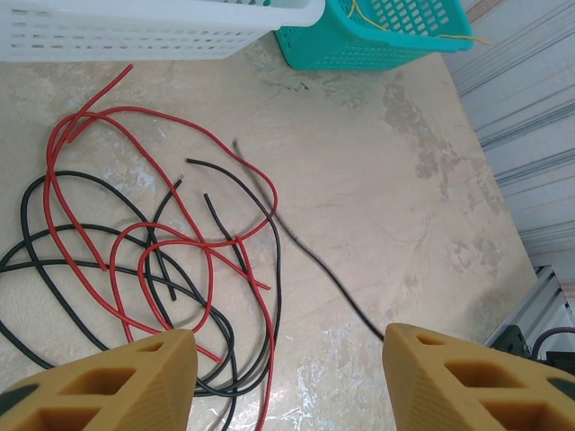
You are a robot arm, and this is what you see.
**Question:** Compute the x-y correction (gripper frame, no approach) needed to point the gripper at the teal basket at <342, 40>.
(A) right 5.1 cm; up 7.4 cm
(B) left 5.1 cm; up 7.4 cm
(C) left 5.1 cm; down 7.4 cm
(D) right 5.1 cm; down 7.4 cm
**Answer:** A

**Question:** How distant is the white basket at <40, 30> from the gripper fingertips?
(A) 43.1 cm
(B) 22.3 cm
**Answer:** B

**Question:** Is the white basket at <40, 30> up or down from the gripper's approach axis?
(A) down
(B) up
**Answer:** B

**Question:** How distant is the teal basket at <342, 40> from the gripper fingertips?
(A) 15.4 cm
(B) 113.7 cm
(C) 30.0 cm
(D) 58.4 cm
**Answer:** C

